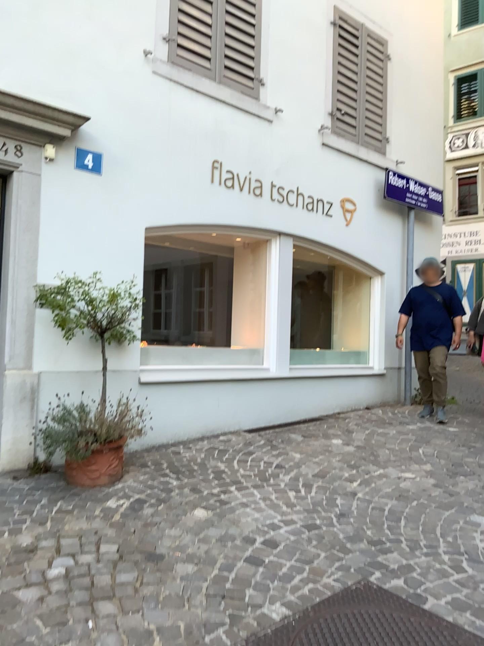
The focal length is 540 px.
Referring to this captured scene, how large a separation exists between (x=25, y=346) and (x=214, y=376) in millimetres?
1658

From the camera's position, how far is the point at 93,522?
9.13ft

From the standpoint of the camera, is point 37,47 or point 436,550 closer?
point 436,550

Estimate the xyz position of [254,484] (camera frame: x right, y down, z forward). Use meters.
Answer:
(0.09, 1.09, 3.49)

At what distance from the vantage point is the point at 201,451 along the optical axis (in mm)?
4129

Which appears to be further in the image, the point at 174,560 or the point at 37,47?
the point at 37,47

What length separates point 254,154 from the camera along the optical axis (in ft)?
16.3

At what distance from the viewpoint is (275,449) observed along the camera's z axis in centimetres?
420

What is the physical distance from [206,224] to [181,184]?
39 cm

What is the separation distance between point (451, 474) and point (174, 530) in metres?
2.06

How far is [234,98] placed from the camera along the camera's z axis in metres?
4.82

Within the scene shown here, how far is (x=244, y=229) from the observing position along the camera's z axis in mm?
4785

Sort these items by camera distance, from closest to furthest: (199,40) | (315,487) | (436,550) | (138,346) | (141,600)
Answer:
1. (141,600)
2. (436,550)
3. (315,487)
4. (138,346)
5. (199,40)

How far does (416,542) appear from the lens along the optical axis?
273 cm

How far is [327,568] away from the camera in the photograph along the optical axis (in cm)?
242

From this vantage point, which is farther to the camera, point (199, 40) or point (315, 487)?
point (199, 40)

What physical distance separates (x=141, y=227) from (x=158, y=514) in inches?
85.3

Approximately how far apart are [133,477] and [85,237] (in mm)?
1697

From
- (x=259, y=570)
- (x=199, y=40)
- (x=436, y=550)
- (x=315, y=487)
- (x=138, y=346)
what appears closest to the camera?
(x=259, y=570)

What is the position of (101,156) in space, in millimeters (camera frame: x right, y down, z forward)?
(-1024, -1165, 3938)

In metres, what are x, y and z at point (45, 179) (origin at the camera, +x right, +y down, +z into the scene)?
(-1.33, -0.93, 3.66)

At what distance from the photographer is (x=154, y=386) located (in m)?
4.25

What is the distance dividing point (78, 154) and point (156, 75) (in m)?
0.98
